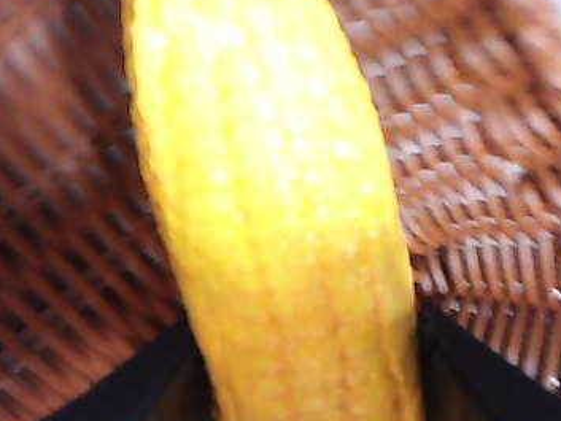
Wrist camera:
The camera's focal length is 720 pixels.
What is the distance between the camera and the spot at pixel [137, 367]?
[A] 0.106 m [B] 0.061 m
[A] 0.106 m
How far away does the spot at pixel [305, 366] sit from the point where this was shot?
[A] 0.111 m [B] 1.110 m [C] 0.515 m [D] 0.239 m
[A] 0.111 m
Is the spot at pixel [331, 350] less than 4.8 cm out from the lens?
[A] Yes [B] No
[B] No
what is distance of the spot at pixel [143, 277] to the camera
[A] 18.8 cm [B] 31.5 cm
[A] 18.8 cm
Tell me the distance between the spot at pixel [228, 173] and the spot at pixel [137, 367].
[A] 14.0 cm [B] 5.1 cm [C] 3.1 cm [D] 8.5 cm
[C] 3.1 cm
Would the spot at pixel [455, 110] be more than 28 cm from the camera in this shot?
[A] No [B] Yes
[A] No
